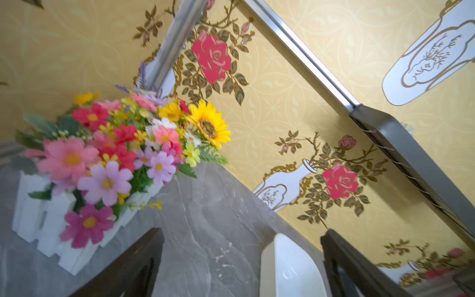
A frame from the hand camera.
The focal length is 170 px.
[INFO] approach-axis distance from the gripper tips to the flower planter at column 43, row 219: 0.067 m
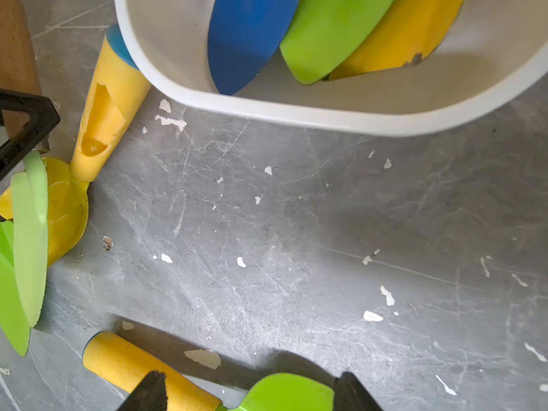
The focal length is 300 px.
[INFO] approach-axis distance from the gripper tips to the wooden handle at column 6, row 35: 0.138 m
